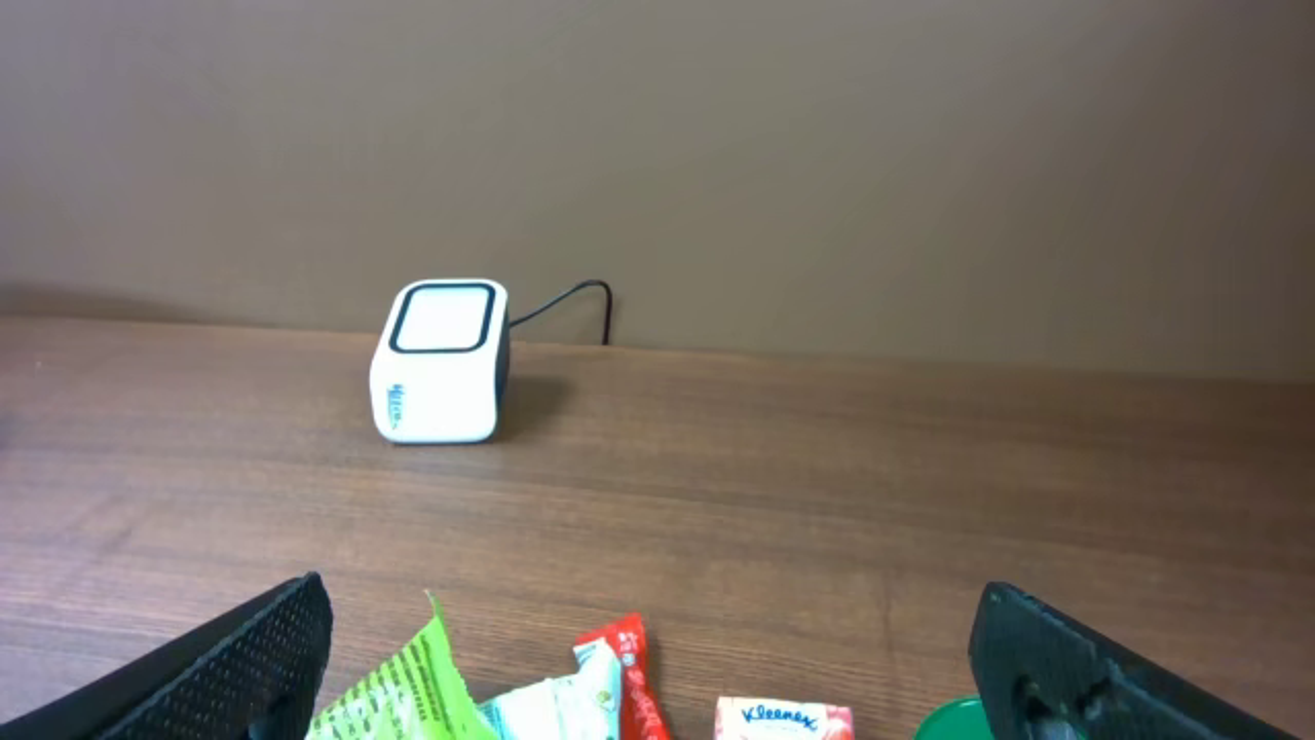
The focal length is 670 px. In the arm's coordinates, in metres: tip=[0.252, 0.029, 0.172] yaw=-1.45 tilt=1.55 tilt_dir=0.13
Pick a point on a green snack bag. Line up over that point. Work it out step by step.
Green snack bag: pixel (407, 706)
Where the gripper would land: below the picture
Error right in the picture: about -0.093 m
Error up in the picture: about 0.099 m
Picture right, in the arm's axes = (cos(yaw), sin(yaw)) = (cos(-1.45), sin(-1.45)) = (0.121, -0.993)
Picture up, in the arm's axes = (-sin(yaw), cos(yaw)) = (0.993, 0.121)
Move = error right * picture right + error up * picture up = -0.093 * (0.121, -0.993) + 0.099 * (0.993, 0.121) = (0.087, 0.104) m
Goal = tip + move = (0.252, 0.029) + (0.087, 0.104) = (0.339, 0.133) m
Distance to move = sqrt(0.087^2 + 0.104^2) = 0.136 m
Lined up before moving (within 0.02 m)? 0.136 >= 0.02, so no
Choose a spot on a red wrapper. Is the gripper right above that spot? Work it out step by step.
Red wrapper: pixel (623, 634)
Where the gripper would land: below the picture
Error right in the picture: about -0.015 m
Error up in the picture: about 0.159 m
Picture right, in the arm's axes = (cos(yaw), sin(yaw)) = (cos(-1.45), sin(-1.45)) = (0.121, -0.993)
Picture up, in the arm's axes = (-sin(yaw), cos(yaw)) = (0.993, 0.121)
Move = error right * picture right + error up * picture up = -0.015 * (0.121, -0.993) + 0.159 * (0.993, 0.121) = (0.156, 0.034) m
Goal = tip + move = (0.252, 0.029) + (0.156, 0.034) = (0.408, 0.063) m
Distance to move = sqrt(0.156^2 + 0.034^2) = 0.160 m
Lined up (within 0.02 m)? 0.160 >= 0.02, so no
